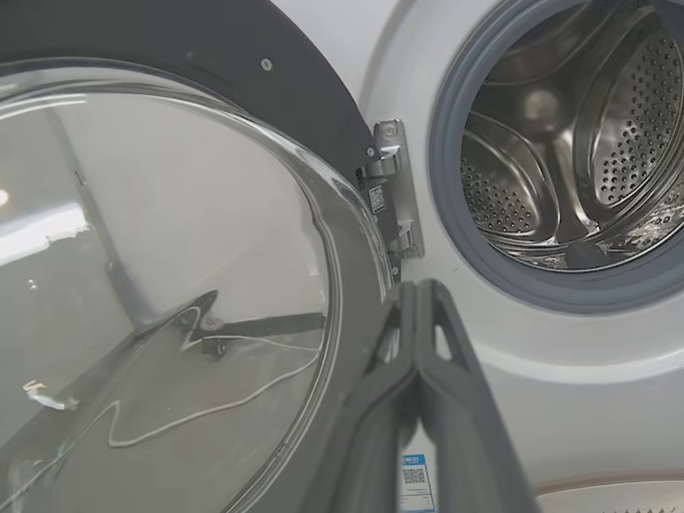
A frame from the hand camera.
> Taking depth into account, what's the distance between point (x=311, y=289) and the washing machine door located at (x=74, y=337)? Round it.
Around 14 cm
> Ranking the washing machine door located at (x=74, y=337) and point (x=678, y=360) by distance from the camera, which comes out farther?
Point (x=678, y=360)
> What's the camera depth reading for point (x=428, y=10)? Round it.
Around 42 cm
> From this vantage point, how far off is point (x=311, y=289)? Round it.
Around 35 cm
